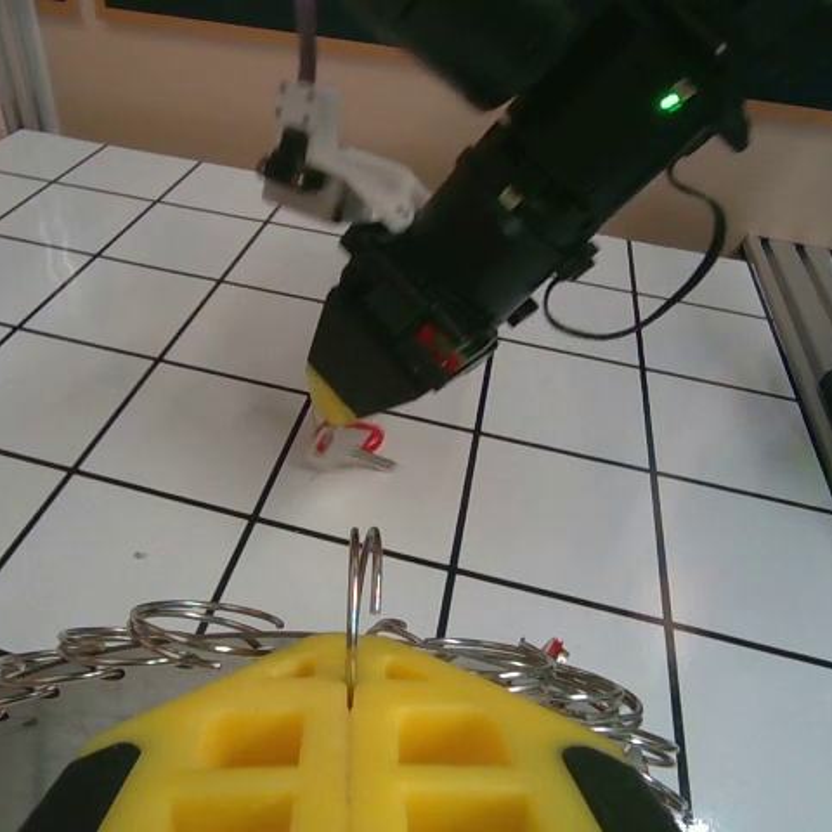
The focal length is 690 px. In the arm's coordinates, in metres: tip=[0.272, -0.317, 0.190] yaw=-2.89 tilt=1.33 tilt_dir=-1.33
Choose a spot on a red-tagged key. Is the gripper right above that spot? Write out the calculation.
Red-tagged key: at (356, 448)
Going straight down, the gripper lands: below the image
Error right in the image ≈ 0.014 m
Error up in the image ≈ 0.224 m
Image right, in the arm's axes = (cos(yaw), sin(yaw)) = (cos(-2.89), sin(-2.89)) = (-0.969, -0.249)
Image up, in the arm's axes = (-sin(yaw), cos(yaw)) = (0.249, -0.969)
Move = error right × image right + error up × image up = 0.014 × (-0.969, -0.249) + 0.224 × (0.249, -0.969) = (0.042, -0.221) m
Target = tip + move = (0.272, -0.317) + (0.042, -0.221) = (0.314, -0.538) m
Length of the move = √(0.042² + (-0.221)²) = 0.225 m
Lined up (within 0.02 m)? 0.225 ≥ 0.02, so no
